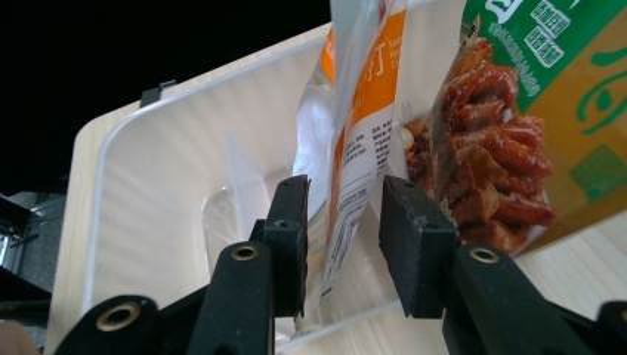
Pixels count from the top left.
Of point <170, 157> and the green-and-orange snack bag @ <534, 111>, the more distant from the viewpoint is point <170, 157>.
The range from the camera to point <104, 193> is 16.7cm.
Point <286, 306> sits 7.9cm from the camera.
